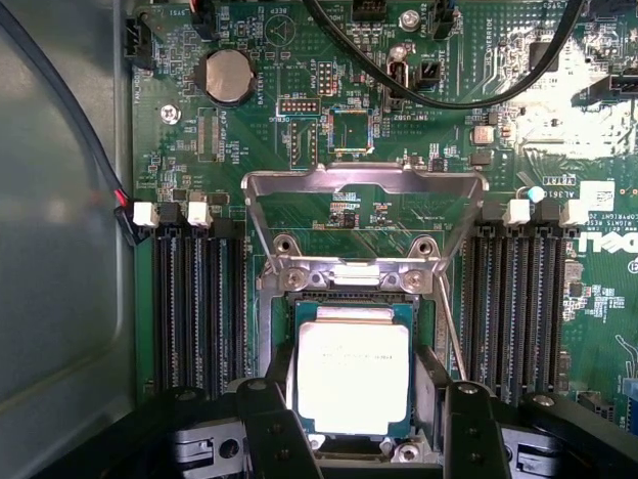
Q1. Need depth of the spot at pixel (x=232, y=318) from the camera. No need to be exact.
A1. From the viewpoint of this photo, the spot at pixel (x=232, y=318) is 0.16 m away.

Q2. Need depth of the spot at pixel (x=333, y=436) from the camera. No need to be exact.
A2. From the viewpoint of this photo, the spot at pixel (x=333, y=436) is 0.16 m away.

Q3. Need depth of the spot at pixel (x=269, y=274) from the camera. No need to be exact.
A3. From the viewpoint of this photo, the spot at pixel (x=269, y=274) is 0.16 m away.

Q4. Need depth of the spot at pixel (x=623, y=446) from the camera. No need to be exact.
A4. From the viewpoint of this photo, the spot at pixel (x=623, y=446) is 0.08 m away.

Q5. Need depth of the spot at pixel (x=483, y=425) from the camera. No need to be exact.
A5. From the viewpoint of this photo, the spot at pixel (x=483, y=425) is 0.08 m away.

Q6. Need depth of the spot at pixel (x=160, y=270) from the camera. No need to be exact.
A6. From the viewpoint of this photo, the spot at pixel (x=160, y=270) is 0.16 m away.

